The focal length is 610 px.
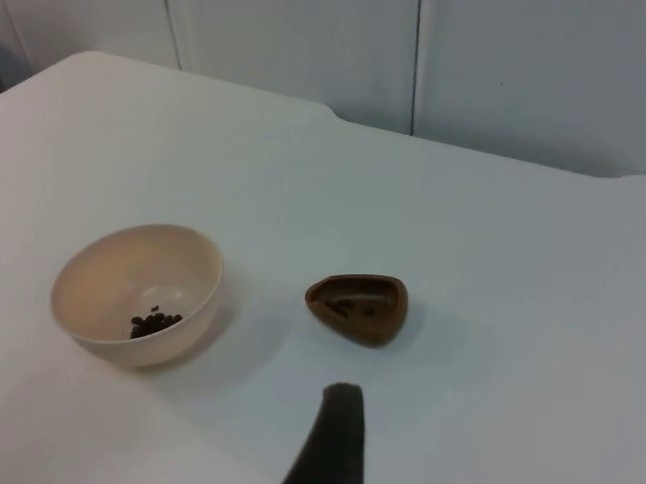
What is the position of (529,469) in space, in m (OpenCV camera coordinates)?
(0.147, 0.149, 0.440)

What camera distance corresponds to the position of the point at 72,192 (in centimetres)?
74.6

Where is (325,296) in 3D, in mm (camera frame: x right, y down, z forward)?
(3, 34, 564)

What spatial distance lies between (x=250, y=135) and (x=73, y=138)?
0.244 meters

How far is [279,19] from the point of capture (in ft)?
2.670

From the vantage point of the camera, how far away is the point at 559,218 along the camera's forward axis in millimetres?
640

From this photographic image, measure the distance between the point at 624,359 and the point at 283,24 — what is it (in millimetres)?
581

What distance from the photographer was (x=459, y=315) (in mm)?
553

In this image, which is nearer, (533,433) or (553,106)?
(533,433)

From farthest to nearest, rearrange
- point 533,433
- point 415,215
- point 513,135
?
point 513,135
point 415,215
point 533,433

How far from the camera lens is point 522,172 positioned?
704 millimetres

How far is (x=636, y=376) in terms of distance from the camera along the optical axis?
491 mm

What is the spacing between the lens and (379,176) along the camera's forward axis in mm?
721

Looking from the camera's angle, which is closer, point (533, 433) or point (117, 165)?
point (533, 433)

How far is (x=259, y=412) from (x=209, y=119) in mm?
491

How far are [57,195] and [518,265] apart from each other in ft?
1.754

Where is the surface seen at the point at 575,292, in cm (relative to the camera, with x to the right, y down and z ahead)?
(23.0, 3.0, 56.3)

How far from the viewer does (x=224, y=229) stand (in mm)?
672

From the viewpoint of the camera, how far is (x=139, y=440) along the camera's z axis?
0.485m

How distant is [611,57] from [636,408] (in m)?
0.374

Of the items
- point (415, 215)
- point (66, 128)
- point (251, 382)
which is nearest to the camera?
point (251, 382)

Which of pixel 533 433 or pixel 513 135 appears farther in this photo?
pixel 513 135

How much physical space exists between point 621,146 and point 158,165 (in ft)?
1.799
